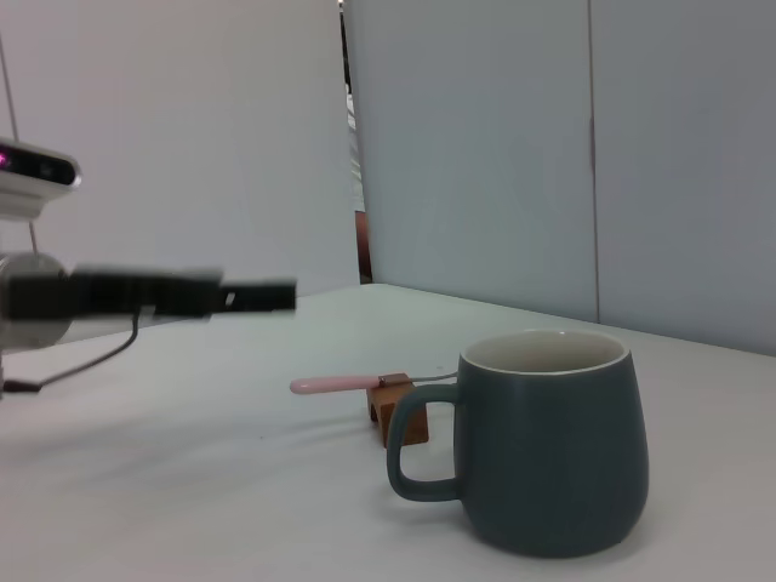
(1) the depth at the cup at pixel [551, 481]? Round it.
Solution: ~32 centimetres
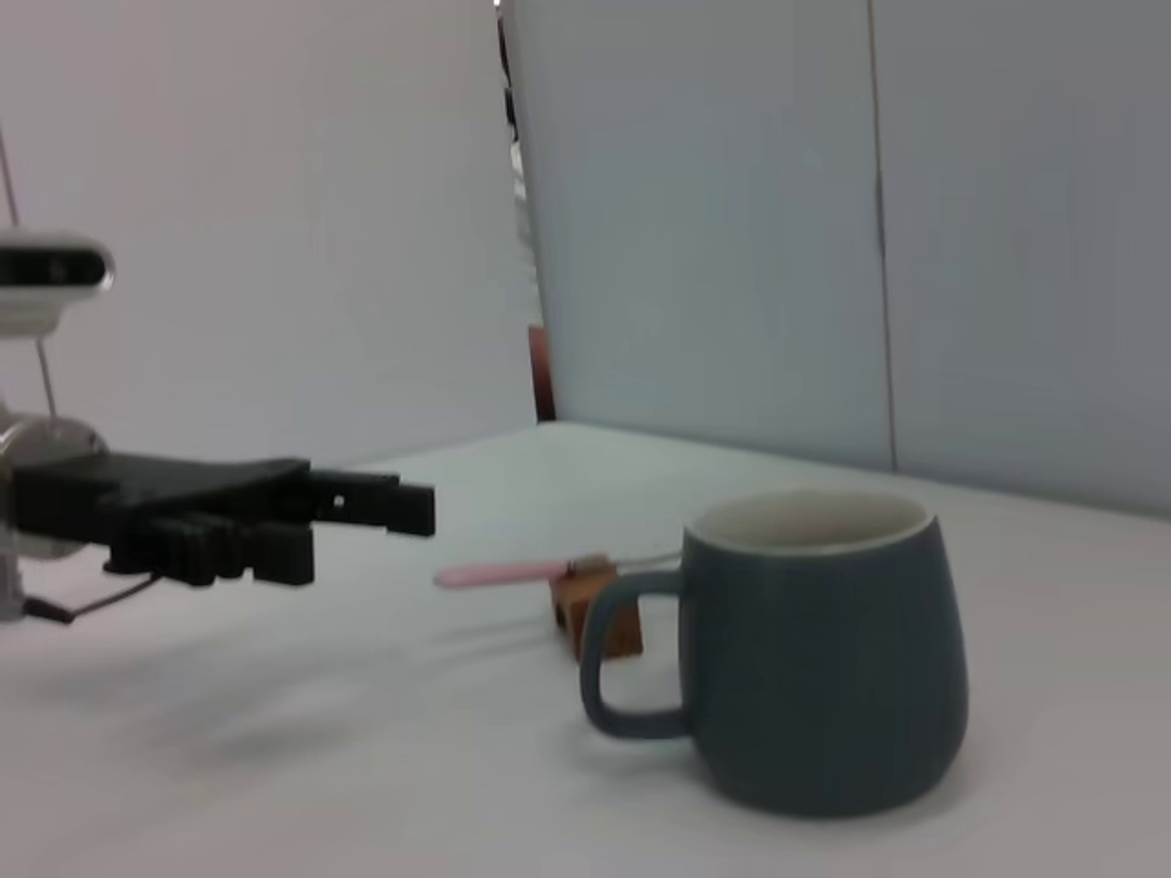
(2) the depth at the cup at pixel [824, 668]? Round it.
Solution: ~32 centimetres
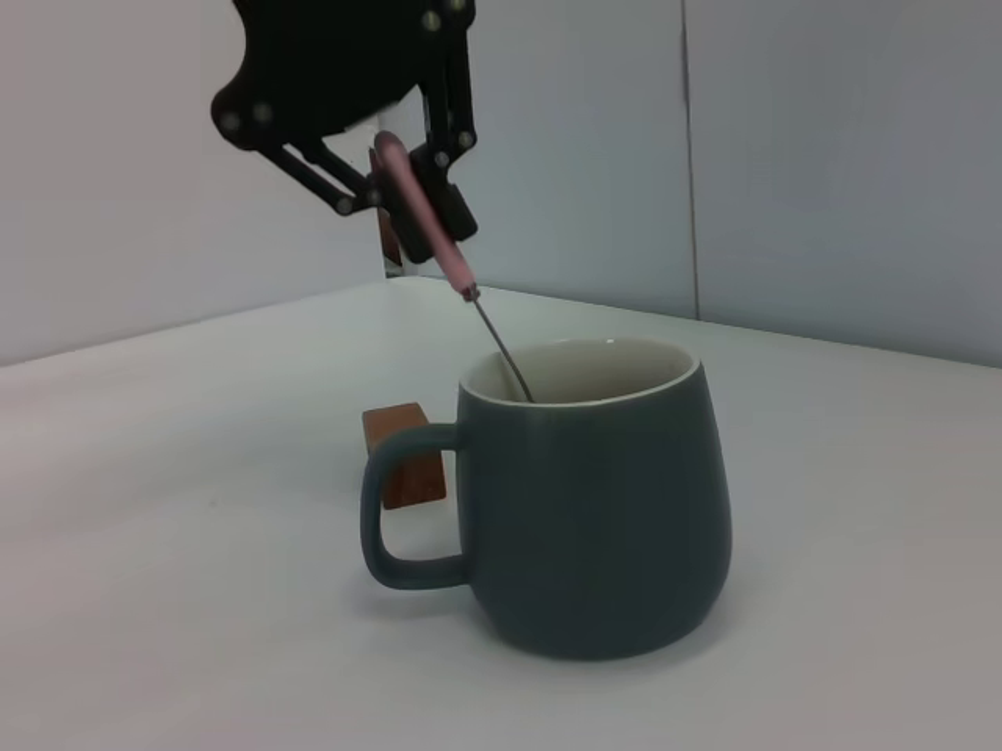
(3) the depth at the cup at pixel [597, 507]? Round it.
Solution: ~28 centimetres
